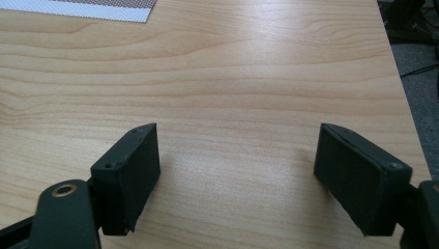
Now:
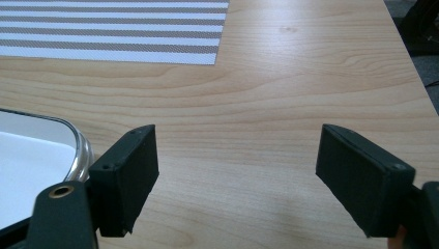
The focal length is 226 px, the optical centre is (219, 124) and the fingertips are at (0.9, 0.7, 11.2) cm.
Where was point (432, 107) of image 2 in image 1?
[401, 89]
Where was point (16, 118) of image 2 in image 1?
out of view
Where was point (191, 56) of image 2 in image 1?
[118, 10]
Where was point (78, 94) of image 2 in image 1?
out of view
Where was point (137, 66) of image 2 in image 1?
[46, 19]
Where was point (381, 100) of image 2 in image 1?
[343, 75]
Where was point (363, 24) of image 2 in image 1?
out of view
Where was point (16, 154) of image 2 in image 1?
out of view
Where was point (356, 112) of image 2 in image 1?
[310, 89]
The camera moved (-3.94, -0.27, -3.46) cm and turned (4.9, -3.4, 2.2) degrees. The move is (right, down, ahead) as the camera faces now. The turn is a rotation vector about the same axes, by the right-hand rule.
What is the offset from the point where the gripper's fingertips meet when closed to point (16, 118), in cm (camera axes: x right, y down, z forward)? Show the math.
Match in image 1: out of view, so can't triangulate
Depth ≈ 14.5 cm
Right of the camera ≈ -13.2 cm
Down from the camera ≈ -0.4 cm
From the fingertips = (right, down, depth) − fingertips = (-13.2, -0.4, 14.5) − (0.9, 0.7, 11.2) = (-14.1, -1.1, 3.3) cm
Is that point where the fingertips would close? no
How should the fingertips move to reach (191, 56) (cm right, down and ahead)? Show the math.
Match in image 1: (118, 10)
Lens distortion: small
Without the rotation = (118, 10) rotated by (-4.9, 3.4, -2.2) degrees = (133, 39)
Shift in x = 133 − 191 = -58 px
Pixels from centre = 133 − 219 = -86 px
Depth = (focal length × move right − pixels from centre × move ahead) / shift = (226 × (-3.94) − (-86) × (-3.46)) / (-58) = (-890.44 − 297.56) / (-58) = -1188 / (-58) = 20.5 cm
Right of the camera = (x − centre x) × depth / focal length = (191 − 219) × 20.5 / 226 = -2.5 cm
Down from the camera = (y − centre y) × depth / focal length = (56 − 124) × 20.5 / 226 = -6.2 cm
From the fingertips = (right, down, depth) − fingertips = (-2.5, -6.2, 20.5) − (0.9, 0.7, 11.2) = (-3.4, -6.9, 9.3) cm
Is that point where the fingertips would close? no
